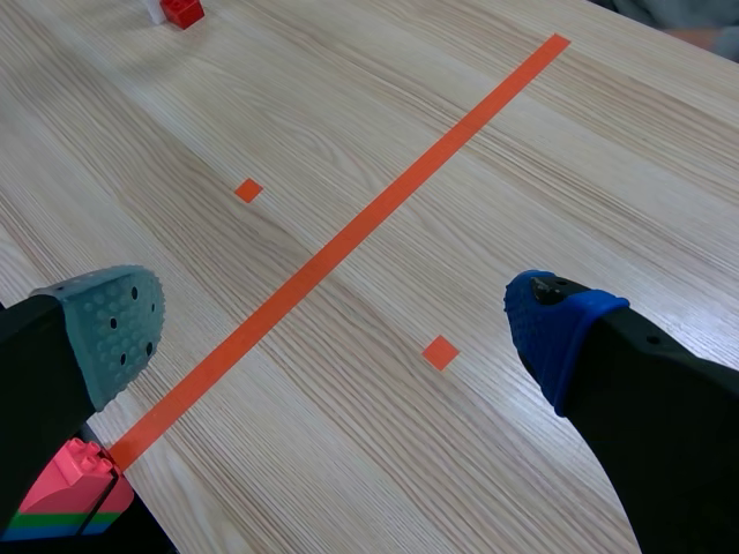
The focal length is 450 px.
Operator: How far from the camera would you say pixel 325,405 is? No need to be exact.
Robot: From where the picture was taken, pixel 325,405 is about 13 inches away.
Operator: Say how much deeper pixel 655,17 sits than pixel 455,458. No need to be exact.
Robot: Subtracting the depth of pixel 455,458 from that of pixel 655,17 gives 8 inches.
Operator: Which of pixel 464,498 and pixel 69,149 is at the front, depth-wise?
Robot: Looking at pixel 464,498 and pixel 69,149, the camera sits closer to pixel 464,498.
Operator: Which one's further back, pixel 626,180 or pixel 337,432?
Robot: Between pixel 626,180 and pixel 337,432, the object deeper in the scene is pixel 626,180.
